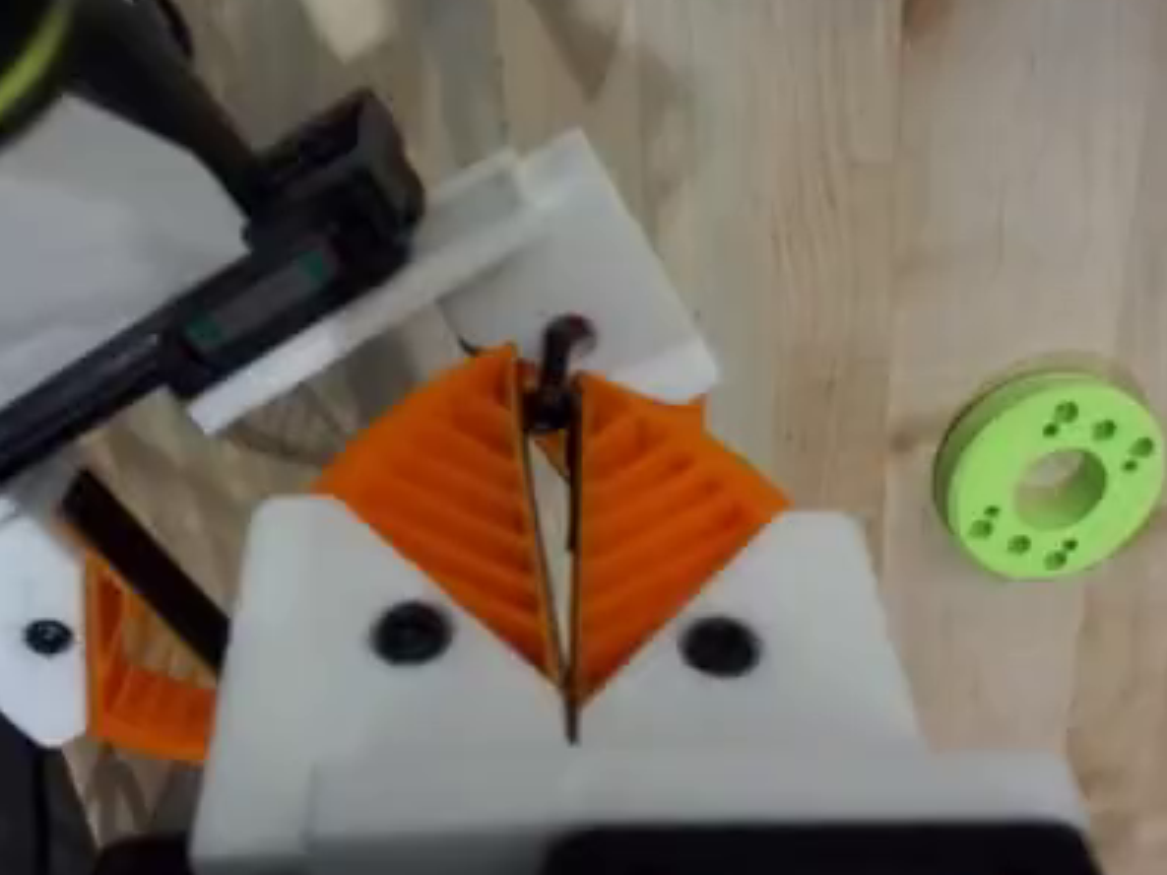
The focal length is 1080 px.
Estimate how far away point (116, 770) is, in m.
0.470
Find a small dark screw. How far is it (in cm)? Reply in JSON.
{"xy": [716, 645], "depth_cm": 14.0}
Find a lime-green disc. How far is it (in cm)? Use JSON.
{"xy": [1050, 459], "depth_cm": 44.3}
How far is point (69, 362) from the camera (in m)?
0.183
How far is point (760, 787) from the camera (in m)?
0.112
